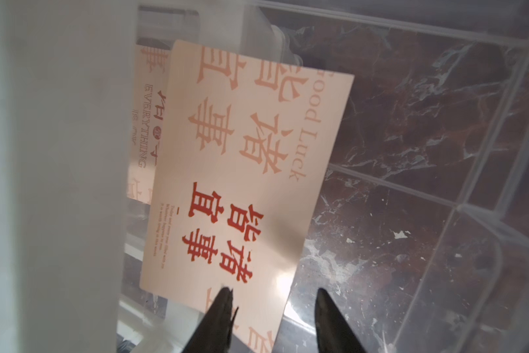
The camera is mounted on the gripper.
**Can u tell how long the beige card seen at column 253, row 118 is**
The actual length of the beige card seen at column 253, row 118 is close to 5.5 in.

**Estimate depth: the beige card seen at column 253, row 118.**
The depth of the beige card seen at column 253, row 118 is 4.3 in.

